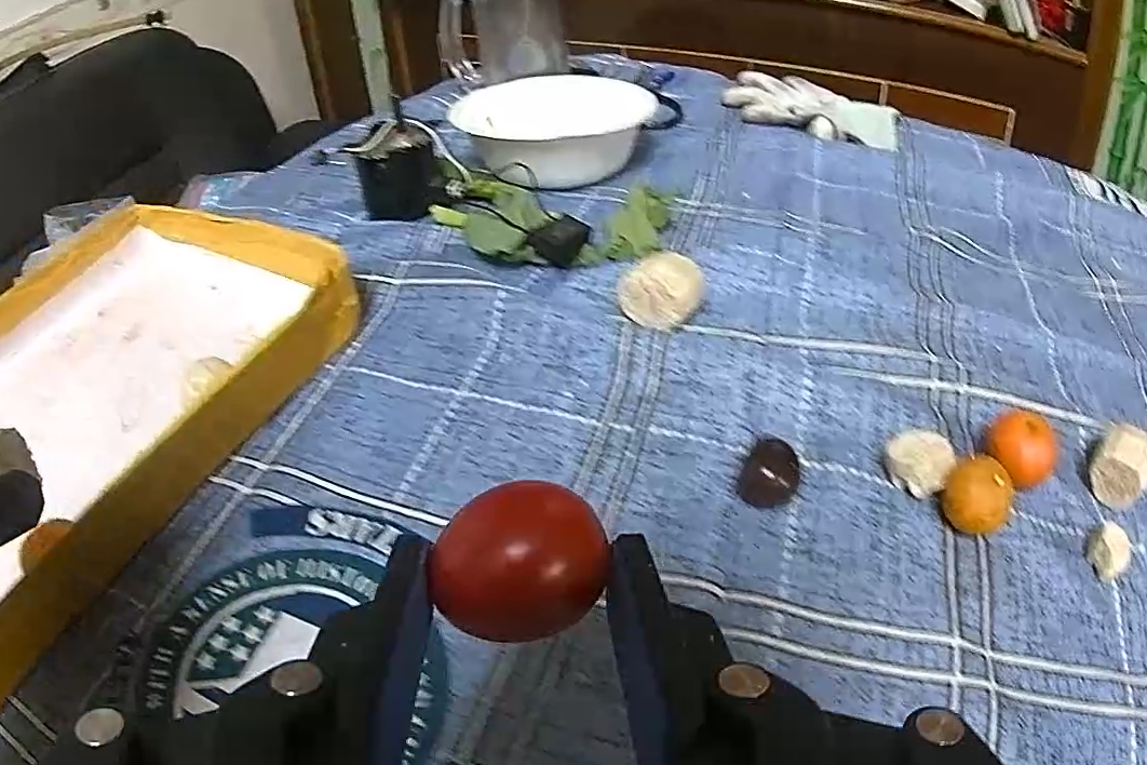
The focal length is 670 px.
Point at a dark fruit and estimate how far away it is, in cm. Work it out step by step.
Pixel: (771, 473)
Opposite edges: (757, 508), (783, 440)
Size in the image = √((783 − 757)² + (508 − 440)²) = 73 px
Real size ≈ 2.8 cm
Distance = focal length × real size ÷ size in the image = 670 × 2.8 ÷ 73 = 25.7 cm
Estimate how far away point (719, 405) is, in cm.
28.5
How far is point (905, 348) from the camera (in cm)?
29.8
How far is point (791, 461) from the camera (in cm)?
23.9
